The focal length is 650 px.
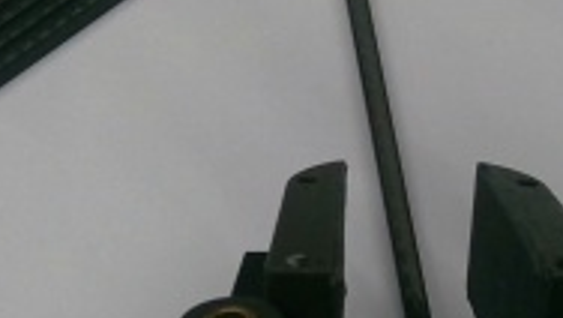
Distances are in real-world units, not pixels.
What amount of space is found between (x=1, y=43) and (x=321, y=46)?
8.1cm

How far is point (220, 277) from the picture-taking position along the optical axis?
0.140 metres

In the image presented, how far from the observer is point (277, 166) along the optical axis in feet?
0.494

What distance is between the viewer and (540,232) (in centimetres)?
7.6

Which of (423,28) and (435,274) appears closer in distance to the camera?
(435,274)

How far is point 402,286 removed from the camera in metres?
0.133

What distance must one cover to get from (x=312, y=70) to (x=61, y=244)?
0.071 meters

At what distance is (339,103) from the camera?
0.511 feet

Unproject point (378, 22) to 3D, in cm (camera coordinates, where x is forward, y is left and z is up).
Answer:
(16.5, -2.5, 3.5)

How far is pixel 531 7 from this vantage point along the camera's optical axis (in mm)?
162

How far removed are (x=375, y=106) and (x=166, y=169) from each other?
0.167 ft

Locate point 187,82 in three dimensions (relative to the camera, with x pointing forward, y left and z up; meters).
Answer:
(0.165, 0.023, 0.019)

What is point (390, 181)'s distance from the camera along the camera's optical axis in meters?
0.144

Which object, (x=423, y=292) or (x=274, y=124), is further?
(x=274, y=124)

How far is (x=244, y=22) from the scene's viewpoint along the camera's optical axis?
0.560ft

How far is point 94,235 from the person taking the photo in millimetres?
149

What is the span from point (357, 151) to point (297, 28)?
0.039 metres

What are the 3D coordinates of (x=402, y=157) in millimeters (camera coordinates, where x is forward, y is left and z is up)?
(147, -28, 0)

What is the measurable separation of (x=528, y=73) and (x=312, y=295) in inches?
4.16

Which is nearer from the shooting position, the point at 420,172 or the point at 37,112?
the point at 420,172
